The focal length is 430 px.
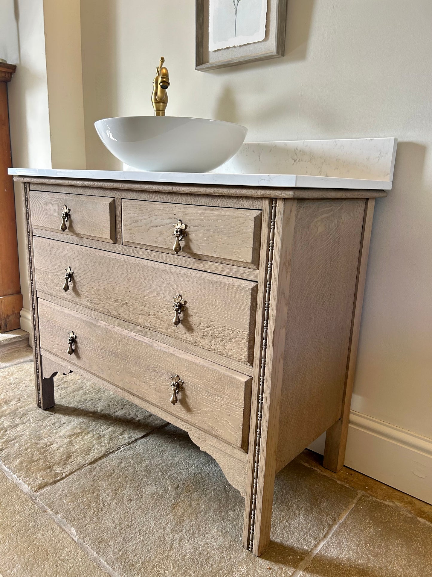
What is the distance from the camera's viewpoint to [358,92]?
1140mm

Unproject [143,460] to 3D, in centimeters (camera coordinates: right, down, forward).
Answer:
(-22, 52, 129)

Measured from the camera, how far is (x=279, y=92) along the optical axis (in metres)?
1.30

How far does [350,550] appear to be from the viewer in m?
1.01

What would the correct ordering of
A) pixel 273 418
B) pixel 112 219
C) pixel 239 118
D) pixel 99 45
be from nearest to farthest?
pixel 273 418, pixel 112 219, pixel 239 118, pixel 99 45

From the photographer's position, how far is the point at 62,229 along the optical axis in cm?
126

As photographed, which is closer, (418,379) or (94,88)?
(418,379)

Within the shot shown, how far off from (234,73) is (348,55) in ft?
1.30

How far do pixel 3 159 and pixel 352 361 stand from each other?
1.78m

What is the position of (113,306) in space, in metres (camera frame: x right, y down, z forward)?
(-0.29, 0.05, 1.20)

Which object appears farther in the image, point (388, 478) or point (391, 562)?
point (388, 478)

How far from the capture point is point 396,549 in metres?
1.01

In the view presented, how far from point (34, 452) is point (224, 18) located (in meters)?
1.47

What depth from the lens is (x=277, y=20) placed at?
1217 mm

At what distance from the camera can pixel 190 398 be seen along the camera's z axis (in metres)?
1.06

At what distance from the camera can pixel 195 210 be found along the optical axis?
3.09ft

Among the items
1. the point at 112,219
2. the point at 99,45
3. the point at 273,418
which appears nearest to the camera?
the point at 273,418

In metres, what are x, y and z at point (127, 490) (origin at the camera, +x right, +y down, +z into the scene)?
(-0.24, 0.55, 1.17)

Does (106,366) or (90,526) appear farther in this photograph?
(106,366)

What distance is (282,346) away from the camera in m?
0.90

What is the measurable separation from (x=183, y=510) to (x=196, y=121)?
3.19 feet

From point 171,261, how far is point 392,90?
703 mm

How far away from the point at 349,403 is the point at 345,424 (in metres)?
0.07
